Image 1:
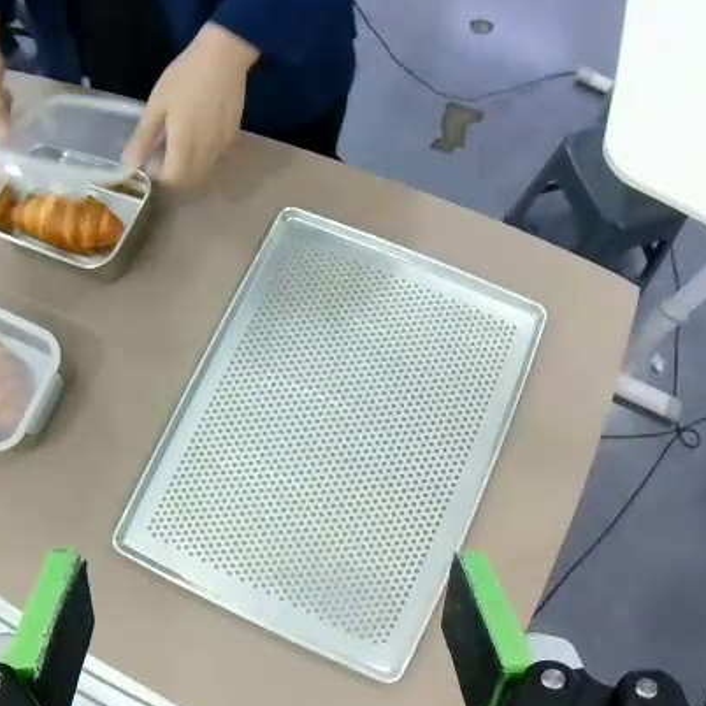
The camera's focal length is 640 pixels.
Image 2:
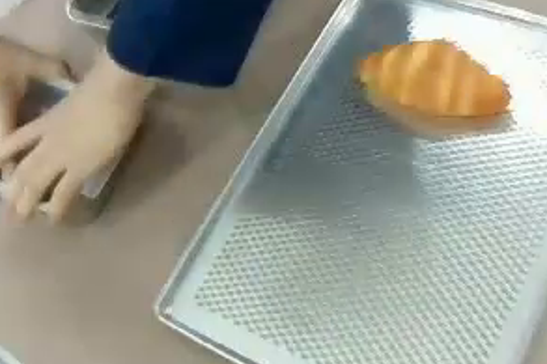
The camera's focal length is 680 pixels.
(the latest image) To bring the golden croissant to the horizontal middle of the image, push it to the left.
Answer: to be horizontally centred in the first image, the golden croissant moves right.
